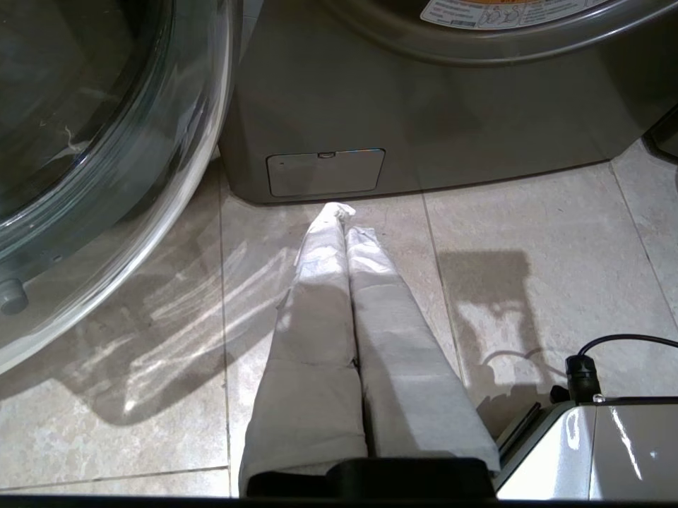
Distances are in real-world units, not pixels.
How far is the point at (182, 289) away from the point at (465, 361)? 43.7 centimetres
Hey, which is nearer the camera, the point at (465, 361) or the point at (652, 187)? the point at (465, 361)
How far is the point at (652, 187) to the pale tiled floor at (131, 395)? 90.4 centimetres
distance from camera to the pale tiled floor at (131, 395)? 63.2 centimetres
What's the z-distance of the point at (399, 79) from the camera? 51.6 centimetres
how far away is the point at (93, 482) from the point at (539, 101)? 76.9 centimetres
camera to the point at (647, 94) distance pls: 65.2 centimetres
